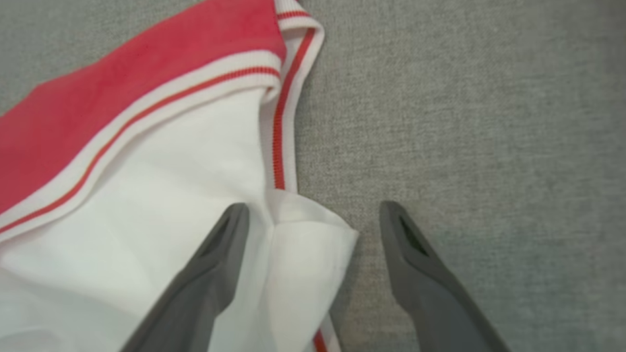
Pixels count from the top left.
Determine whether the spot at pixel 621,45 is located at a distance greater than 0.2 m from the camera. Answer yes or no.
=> No.
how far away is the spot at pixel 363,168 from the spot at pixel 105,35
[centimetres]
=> 14.1 cm.
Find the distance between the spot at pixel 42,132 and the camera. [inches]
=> 5.9 in.
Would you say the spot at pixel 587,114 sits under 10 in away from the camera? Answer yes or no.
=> Yes.
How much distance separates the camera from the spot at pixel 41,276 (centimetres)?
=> 13.4 cm.
